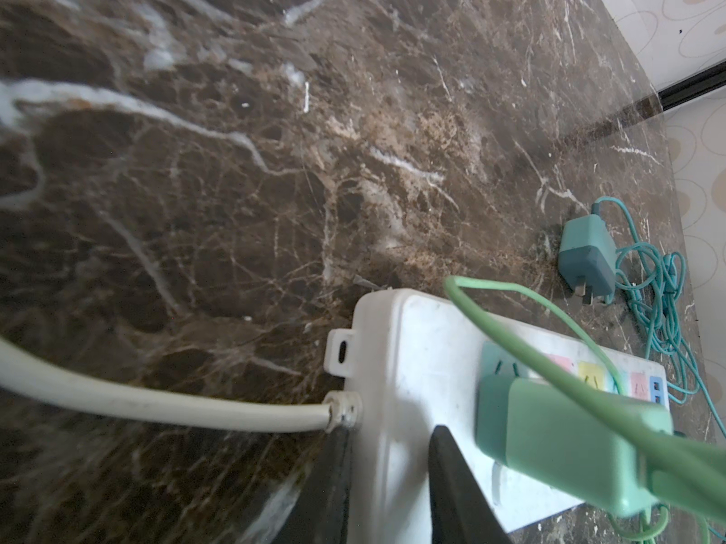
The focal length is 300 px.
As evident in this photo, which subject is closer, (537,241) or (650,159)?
(537,241)

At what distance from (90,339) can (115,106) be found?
2.33 inches

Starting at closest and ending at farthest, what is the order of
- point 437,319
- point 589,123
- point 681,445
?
point 681,445 < point 437,319 < point 589,123

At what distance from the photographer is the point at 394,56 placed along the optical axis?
153mm

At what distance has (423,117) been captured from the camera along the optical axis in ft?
0.52

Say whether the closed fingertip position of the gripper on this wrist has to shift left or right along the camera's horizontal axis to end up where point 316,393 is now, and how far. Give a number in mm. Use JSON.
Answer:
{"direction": "left", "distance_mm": 24}

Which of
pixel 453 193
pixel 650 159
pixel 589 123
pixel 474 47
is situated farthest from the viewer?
pixel 650 159

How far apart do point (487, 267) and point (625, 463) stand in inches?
4.46

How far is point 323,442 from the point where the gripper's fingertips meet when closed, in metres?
0.03

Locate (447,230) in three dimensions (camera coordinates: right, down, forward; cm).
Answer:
(4.5, -2.1, 15.8)

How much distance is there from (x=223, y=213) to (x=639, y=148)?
56.2cm

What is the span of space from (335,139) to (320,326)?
0.236 feet

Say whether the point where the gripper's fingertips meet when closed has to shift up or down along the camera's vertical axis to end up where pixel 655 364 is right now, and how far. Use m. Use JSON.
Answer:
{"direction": "down", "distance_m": 0.020}

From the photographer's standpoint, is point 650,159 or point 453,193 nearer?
point 453,193

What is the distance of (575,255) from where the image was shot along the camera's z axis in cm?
20.9

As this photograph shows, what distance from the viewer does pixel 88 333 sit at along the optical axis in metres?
0.08

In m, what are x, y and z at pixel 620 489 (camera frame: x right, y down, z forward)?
(0.063, 0.050, 0.070)

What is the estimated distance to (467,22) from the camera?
19.5cm

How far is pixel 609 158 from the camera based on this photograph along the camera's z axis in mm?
326

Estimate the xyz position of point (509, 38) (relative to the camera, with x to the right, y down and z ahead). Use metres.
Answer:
(0.113, -0.169, 0.225)

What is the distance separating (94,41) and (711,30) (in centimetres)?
82.1

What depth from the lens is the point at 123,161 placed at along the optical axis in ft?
0.29

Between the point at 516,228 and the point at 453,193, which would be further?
the point at 516,228

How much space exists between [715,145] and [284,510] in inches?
34.51

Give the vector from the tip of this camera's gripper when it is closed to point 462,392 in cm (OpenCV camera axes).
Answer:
(2.7, -1.0, 1.0)

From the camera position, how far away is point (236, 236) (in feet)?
0.34

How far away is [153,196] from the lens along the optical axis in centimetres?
9.2
